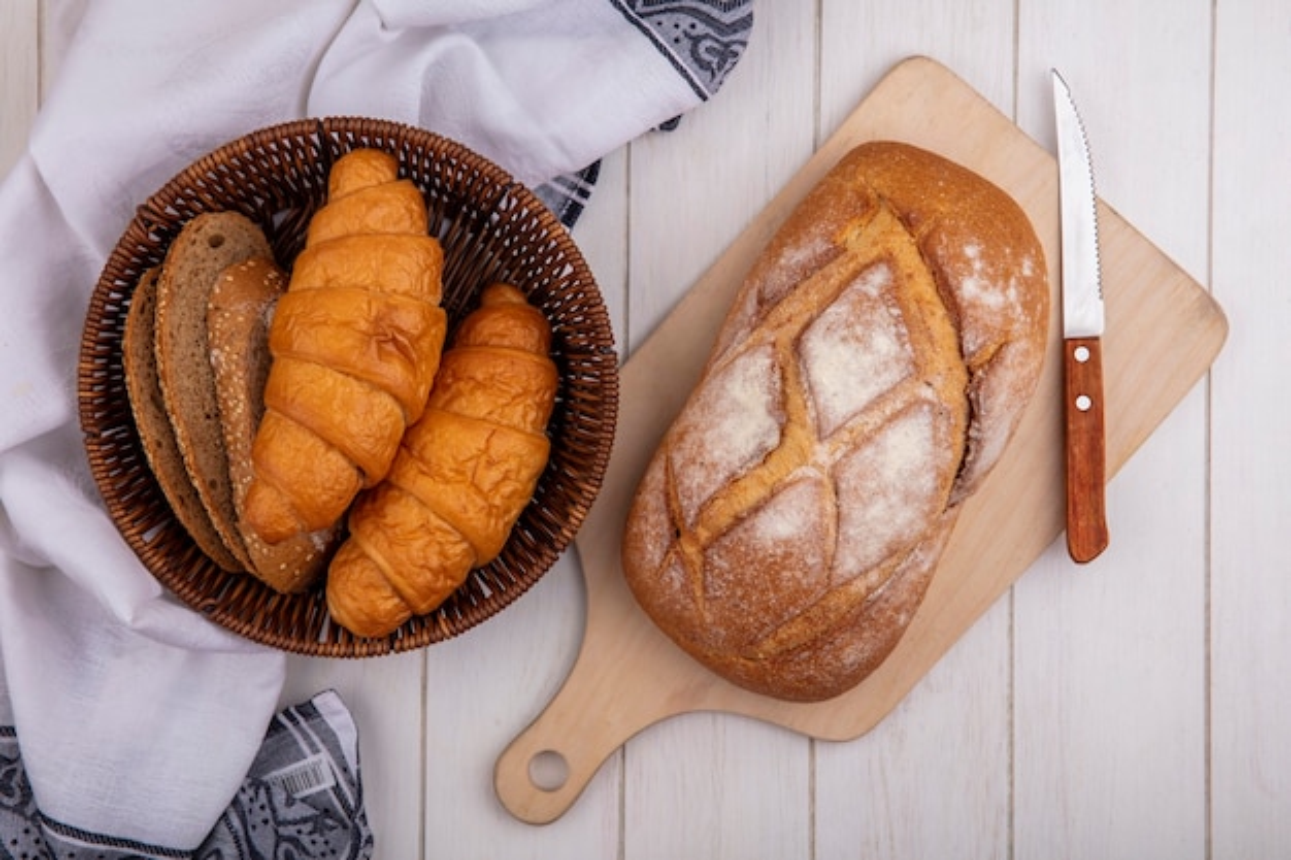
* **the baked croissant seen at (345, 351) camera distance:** 70cm.
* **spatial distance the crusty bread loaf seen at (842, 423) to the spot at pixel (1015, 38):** 23cm.
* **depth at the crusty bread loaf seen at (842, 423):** 75cm.
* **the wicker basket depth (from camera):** 80cm.
